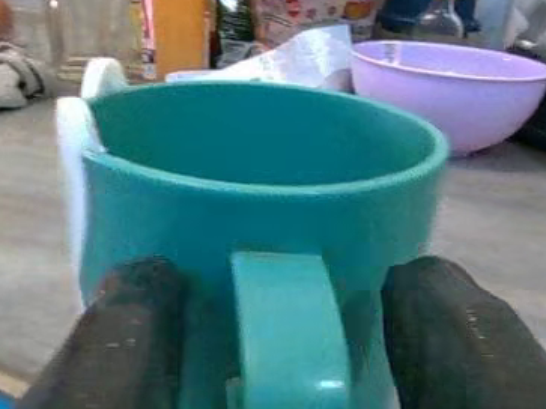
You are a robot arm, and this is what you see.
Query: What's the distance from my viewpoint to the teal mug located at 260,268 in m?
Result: 0.10
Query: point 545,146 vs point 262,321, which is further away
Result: point 545,146
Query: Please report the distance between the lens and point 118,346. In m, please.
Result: 0.07
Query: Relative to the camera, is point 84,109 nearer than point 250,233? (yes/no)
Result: no
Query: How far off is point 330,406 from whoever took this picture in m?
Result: 0.08
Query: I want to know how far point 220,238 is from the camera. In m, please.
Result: 0.10
